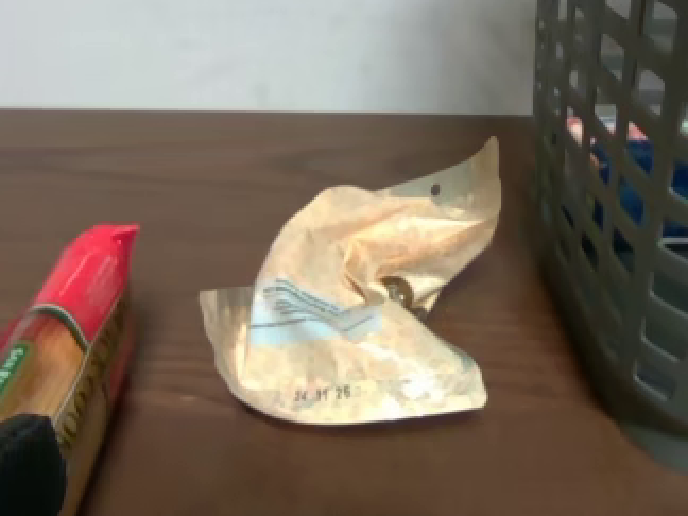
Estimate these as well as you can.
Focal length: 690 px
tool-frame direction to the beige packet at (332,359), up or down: down
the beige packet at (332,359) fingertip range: 20.8 centimeters
